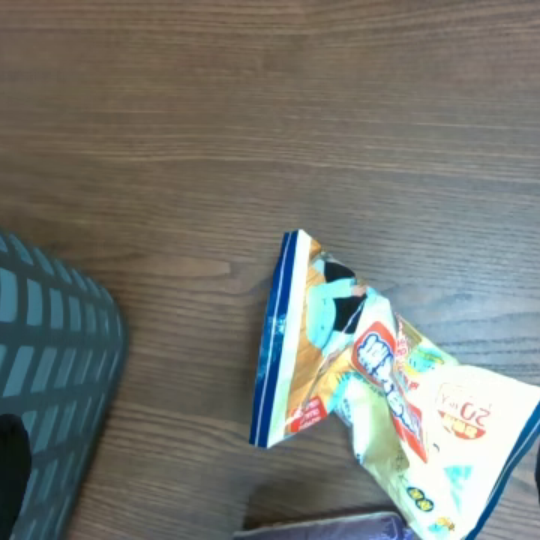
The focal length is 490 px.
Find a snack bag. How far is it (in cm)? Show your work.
Location: (447, 420)
Opposite edges: (264, 328), (504, 481)
Size in pixels = sqrt((504 - 264)^2 + (481 - 328)^2) = 285 px
Real size: about 18.1 cm
Distance = focal length * real size / size in pixels = 490 * 18.1 / 285 = 31.1 cm
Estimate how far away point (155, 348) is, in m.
0.395
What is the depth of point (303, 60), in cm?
42.4
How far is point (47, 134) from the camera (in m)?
0.449
